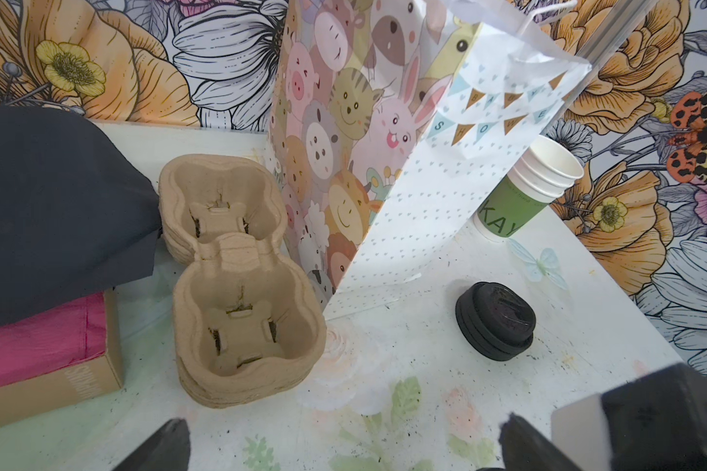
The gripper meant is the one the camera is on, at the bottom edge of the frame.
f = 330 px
How far should the end effector advance along its axis to be level with the cardboard cup carrier @ (249, 328)?
A: 338 millimeters B: 164 millimeters
B
distance left right from fingers to the bag @ (425, 80)?
A: left 45 millimeters B: right 45 millimeters
B
How far is the black cloth @ (25, 216) from me, looking through this camera?
A: 357 millimeters B: 253 millimeters
B
If I'm looking through this camera, how far away is the bag @ (425, 80)?
A: 179 millimeters B: 393 millimeters
A
Within 50 millimeters, is the end effector aimed at the cardboard cup carrier @ (249, 328)?
A: No B: Yes
A
Please tell me how far I should go up or down in the gripper's frame to center on the bag @ (425, 80).
A: down 85 millimeters B: up 85 millimeters
B
Would you need to slide right to line up with the black cloth @ (25, 216)?
A: No B: Yes
A
